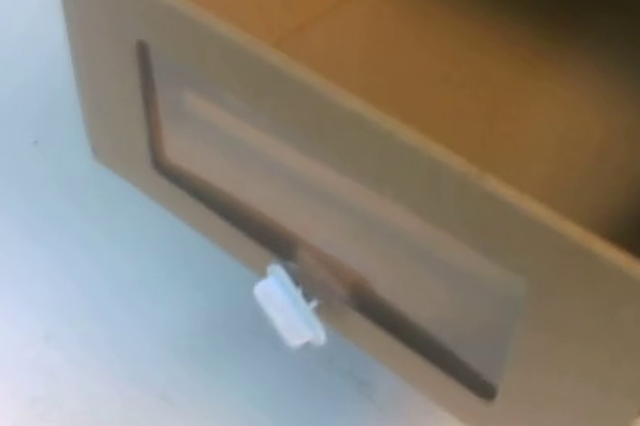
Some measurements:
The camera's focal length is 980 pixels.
Prompt: the handle, width
Response: 1.8 centimeters

Prompt: Give me a length estimate for the handle.
Response: 3.6 centimeters

Prompt: Camera distance of the handle?
Response: 39.3 centimeters

